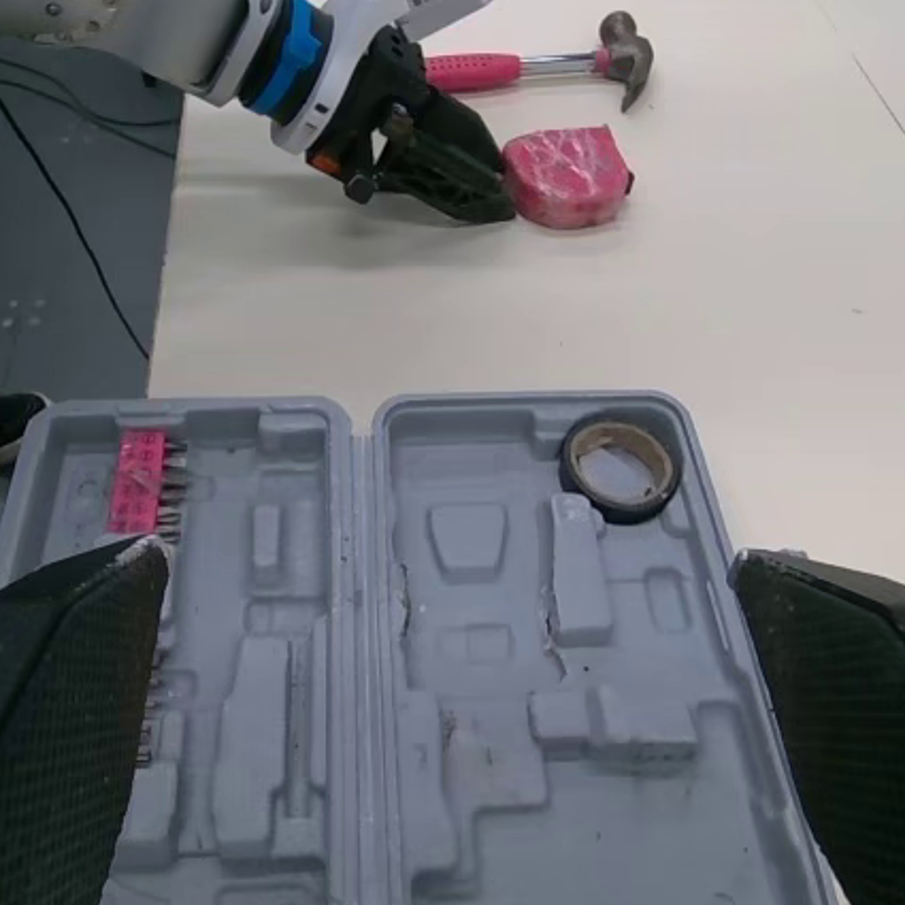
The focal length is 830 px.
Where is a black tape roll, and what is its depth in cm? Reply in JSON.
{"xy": [601, 431], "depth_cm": 31.4}
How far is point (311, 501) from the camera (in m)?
0.302
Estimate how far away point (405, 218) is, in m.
0.405
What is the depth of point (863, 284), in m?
0.384
